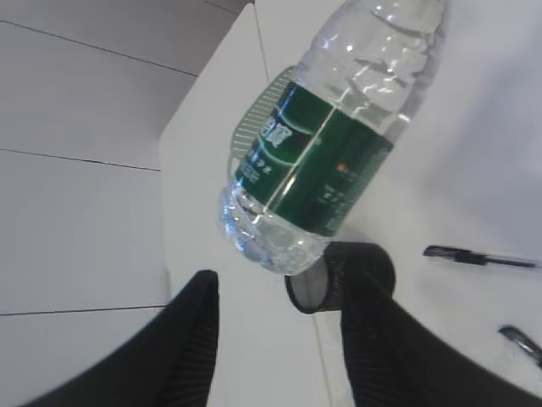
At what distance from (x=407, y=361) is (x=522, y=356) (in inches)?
14.66

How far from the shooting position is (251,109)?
64.1cm

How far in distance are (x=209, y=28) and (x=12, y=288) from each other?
111.0 cm

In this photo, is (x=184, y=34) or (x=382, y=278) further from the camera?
(x=184, y=34)

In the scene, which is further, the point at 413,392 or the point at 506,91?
the point at 506,91

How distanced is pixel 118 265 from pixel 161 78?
0.640 meters

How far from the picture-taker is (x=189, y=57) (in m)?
1.465

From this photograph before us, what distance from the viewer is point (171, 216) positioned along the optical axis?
1.134 m

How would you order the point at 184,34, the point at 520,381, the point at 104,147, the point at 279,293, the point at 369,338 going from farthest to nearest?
the point at 184,34 > the point at 104,147 > the point at 279,293 > the point at 520,381 > the point at 369,338

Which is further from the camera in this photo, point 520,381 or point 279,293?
point 279,293

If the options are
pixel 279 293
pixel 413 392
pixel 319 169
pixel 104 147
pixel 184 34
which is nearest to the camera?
pixel 413 392

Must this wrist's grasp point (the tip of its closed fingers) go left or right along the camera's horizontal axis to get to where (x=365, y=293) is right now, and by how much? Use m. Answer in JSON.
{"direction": "right", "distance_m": 0.020}

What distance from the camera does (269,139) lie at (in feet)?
0.607

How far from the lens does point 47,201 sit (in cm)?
101.5

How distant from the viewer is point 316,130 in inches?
6.91

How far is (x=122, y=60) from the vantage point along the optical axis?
4.251ft

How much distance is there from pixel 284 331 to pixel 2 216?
0.709m

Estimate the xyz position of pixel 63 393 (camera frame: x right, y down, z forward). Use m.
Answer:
(-0.032, 0.032, 0.065)

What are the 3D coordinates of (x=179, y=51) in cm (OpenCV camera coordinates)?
(-32.0, -47.7, 144.9)

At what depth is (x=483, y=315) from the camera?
40.2cm

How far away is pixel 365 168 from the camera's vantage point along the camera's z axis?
0.180 metres

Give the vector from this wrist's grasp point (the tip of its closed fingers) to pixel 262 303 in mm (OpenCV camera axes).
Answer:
(-19, 165, 602)

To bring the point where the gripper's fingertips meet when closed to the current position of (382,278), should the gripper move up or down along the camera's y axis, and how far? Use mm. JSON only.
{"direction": "down", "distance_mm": 71}

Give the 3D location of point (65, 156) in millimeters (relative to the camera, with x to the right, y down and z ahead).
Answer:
(-532, -85, 1085)

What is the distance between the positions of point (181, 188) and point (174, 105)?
15.40 inches

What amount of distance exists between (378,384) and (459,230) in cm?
38.9

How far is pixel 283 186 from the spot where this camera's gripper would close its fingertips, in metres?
0.066
